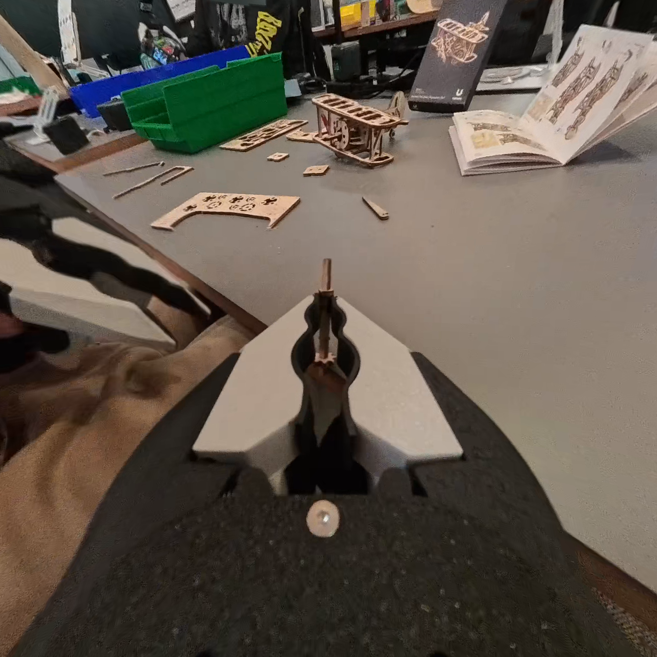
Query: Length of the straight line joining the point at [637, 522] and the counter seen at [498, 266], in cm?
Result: 14.6 cm
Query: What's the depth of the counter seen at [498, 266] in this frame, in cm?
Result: 19.1 cm
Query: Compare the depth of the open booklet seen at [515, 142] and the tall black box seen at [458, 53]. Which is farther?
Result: The tall black box
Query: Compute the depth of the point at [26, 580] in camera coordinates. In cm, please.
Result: 11.4 cm
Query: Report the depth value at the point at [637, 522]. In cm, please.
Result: 9.5 cm
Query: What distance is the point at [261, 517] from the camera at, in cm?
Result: 5.0 cm
